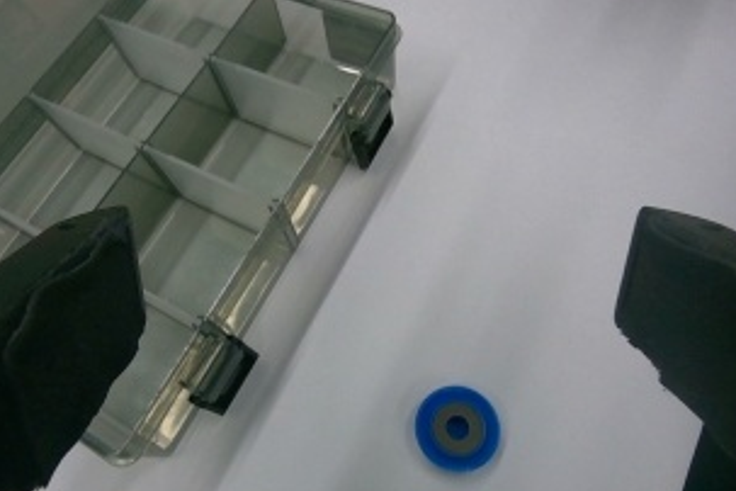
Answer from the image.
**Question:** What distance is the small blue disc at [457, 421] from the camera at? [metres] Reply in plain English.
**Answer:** The range from the camera to the small blue disc at [457, 421] is 0.188 metres.

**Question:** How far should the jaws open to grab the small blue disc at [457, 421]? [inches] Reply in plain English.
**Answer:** For the small blue disc at [457, 421], the width is 1.1 inches.

